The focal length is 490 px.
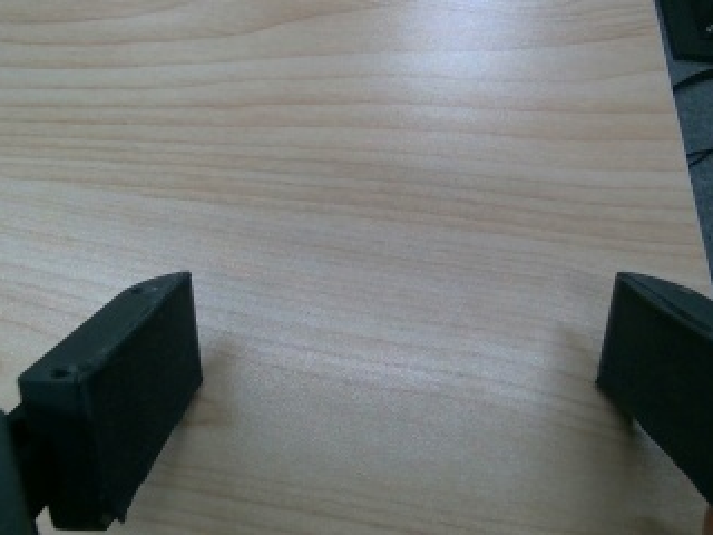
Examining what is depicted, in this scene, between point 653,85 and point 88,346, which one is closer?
point 88,346

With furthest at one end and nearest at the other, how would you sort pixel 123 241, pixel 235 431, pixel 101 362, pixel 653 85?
pixel 653 85 > pixel 123 241 > pixel 235 431 > pixel 101 362

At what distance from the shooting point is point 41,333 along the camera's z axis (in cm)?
10.6

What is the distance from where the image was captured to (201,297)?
4.31 inches

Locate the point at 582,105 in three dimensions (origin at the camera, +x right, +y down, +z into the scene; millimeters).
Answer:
(64, -46, 136)

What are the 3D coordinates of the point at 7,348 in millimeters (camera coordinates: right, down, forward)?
(-75, 17, 104)

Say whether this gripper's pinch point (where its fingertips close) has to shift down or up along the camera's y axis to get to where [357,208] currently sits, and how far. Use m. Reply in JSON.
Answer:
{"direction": "up", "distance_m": 0.021}

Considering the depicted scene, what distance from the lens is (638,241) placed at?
0.115 metres

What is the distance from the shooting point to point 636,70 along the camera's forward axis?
14.3cm

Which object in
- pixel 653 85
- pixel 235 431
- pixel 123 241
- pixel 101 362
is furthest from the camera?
pixel 653 85

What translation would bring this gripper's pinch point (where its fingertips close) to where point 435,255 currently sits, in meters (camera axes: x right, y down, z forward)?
(0.009, -0.009, 0.001)

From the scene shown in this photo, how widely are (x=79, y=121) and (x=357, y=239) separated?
8.7cm

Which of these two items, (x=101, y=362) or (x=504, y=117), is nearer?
(x=101, y=362)

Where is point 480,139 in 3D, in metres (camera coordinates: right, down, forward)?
(0.033, -0.035, 0.131)

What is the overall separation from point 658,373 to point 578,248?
0.046 meters

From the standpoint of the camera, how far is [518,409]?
9.7cm

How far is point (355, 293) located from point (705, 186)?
1.170m

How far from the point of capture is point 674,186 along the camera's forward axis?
0.403 ft

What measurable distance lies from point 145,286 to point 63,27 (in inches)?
4.85

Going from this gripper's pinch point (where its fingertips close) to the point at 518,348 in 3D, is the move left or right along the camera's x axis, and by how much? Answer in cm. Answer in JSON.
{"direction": "right", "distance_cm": 2.5}

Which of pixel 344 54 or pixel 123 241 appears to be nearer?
pixel 123 241

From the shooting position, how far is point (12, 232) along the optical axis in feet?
0.387

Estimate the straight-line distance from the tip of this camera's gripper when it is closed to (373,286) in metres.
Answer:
0.007

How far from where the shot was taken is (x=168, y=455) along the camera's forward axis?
0.094 m

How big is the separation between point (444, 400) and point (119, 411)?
0.198 ft

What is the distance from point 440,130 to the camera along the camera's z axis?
132 millimetres

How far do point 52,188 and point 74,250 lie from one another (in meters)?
0.022
